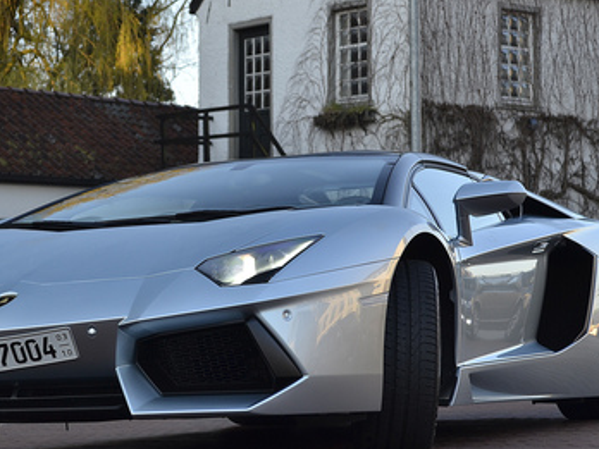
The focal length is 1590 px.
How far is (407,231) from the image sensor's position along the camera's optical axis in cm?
647

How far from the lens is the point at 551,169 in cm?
2756

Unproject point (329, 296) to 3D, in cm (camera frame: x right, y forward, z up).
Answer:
(11, 599, -27)

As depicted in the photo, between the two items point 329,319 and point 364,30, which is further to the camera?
point 364,30

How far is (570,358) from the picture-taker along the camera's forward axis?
8.01 metres

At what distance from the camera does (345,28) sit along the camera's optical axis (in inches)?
1054

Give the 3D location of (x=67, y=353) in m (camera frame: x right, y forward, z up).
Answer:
(-0.85, 5.81, -0.48)

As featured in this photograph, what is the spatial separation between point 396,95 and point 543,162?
10.5ft

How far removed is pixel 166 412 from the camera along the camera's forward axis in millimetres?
5722

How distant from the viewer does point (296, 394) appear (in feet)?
19.3

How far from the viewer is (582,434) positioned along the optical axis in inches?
319

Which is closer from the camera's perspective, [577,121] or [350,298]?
[350,298]

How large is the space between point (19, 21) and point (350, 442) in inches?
954

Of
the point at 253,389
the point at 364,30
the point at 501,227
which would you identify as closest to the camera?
the point at 253,389

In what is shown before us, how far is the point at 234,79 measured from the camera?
28733mm

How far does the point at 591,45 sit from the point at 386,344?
891 inches

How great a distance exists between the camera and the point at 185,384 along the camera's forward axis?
19.1 feet

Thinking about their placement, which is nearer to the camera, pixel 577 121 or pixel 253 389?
pixel 253 389

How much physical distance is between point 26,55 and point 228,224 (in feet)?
83.5

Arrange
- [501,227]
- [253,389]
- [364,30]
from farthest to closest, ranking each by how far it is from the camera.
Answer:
[364,30], [501,227], [253,389]

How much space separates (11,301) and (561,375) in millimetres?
3165

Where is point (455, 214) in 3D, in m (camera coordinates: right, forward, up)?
(0.72, 7.39, 0.05)

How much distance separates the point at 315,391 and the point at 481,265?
1.56m
